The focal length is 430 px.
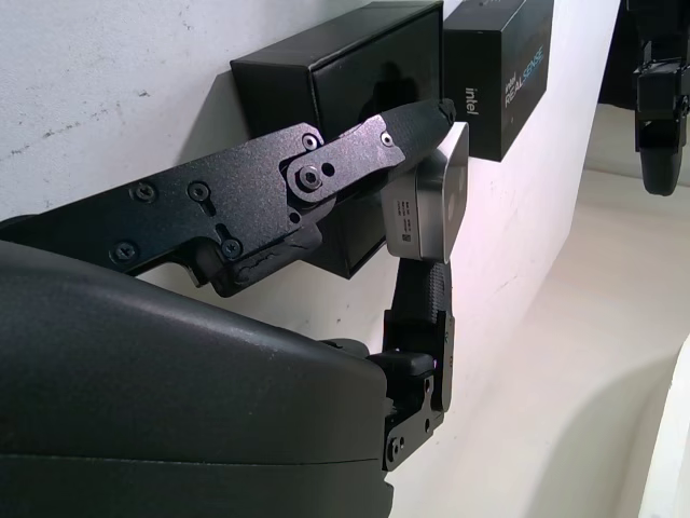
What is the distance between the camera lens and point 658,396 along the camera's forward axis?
859 millimetres

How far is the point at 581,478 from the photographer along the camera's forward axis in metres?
0.79

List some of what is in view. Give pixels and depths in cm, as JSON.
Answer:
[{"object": "box", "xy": [346, 65], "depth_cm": 13.8}]

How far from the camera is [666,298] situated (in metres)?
1.01

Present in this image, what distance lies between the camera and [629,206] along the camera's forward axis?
4.191 ft

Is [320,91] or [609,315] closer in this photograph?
[320,91]

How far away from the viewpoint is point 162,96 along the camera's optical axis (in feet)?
0.42

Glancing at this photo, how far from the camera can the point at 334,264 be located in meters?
0.17

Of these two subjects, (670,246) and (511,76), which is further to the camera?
(670,246)

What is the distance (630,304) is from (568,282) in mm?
149

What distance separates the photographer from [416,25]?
6.39 inches

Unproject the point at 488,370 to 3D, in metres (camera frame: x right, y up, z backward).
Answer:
(0.210, -0.173, -0.659)

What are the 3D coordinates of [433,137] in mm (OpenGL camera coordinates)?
(22, 34, -118)

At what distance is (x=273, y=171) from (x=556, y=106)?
513 millimetres

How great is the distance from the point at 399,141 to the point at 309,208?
0.03 m

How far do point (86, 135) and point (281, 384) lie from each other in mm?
95

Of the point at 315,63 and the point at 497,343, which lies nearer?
the point at 315,63

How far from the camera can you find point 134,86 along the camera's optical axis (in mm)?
122
